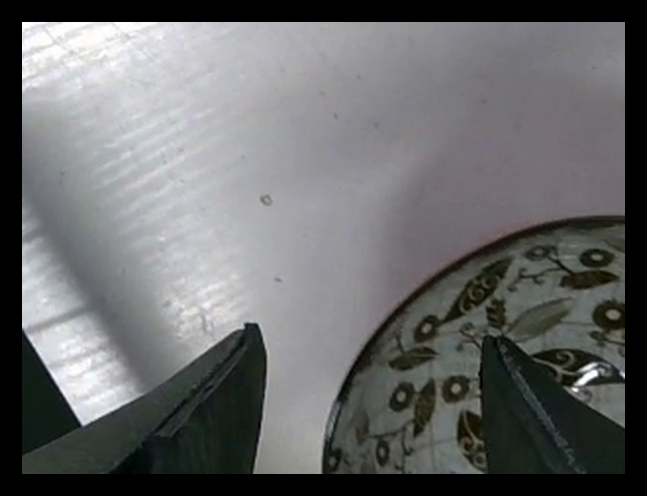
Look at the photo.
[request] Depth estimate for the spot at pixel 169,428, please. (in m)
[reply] 0.098
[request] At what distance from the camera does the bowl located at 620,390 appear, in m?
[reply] 0.213
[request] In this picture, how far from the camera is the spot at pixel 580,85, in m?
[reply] 0.199
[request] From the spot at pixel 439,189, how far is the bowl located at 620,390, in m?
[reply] 0.079
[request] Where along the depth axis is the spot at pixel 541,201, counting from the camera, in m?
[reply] 0.209
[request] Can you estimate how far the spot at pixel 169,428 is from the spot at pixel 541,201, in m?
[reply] 0.141
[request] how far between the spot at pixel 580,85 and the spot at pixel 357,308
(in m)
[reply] 0.086
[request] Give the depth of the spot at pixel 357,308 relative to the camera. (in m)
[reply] 0.218
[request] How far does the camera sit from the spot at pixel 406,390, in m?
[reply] 0.207
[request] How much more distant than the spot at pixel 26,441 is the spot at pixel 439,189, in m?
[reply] 0.030
